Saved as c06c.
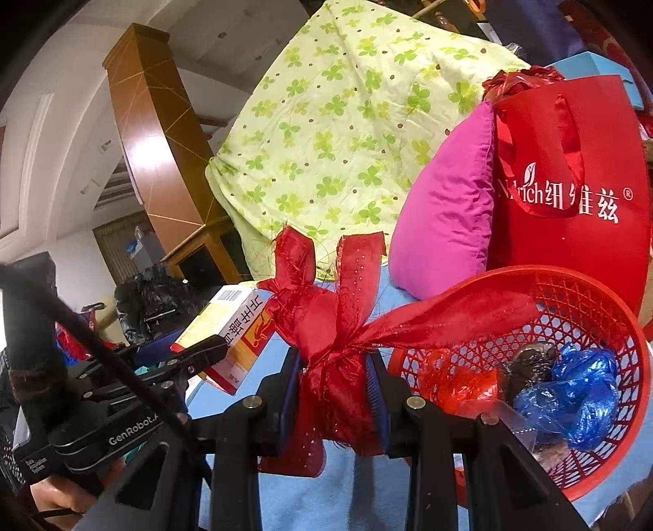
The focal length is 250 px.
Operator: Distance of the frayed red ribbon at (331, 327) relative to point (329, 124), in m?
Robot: 1.110 meters
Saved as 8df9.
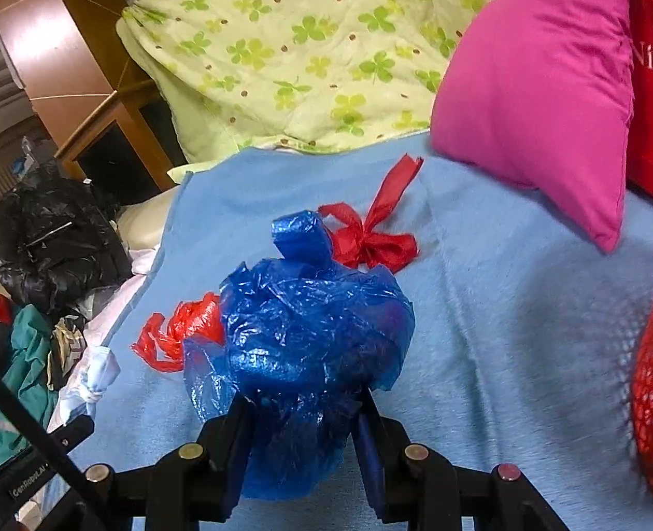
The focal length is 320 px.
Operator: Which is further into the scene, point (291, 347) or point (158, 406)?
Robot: Point (158, 406)
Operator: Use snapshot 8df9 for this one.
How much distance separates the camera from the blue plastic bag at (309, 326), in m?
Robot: 0.099 meters
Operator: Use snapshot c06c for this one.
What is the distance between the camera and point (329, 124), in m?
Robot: 0.944 meters
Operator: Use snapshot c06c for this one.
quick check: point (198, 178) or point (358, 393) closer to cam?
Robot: Point (358, 393)
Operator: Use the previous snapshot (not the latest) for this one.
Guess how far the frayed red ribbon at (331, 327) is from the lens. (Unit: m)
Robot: 0.121 meters
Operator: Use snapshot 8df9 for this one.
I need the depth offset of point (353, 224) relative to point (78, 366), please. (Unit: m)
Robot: -0.113 meters
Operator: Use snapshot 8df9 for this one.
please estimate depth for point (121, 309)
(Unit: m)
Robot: 0.524 meters
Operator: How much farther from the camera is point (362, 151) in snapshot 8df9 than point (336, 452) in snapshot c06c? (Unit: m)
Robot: 0.347 meters
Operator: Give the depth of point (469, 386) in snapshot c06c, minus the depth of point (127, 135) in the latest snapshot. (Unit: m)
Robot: -0.613 meters
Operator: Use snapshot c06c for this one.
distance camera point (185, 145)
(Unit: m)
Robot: 1.040 meters
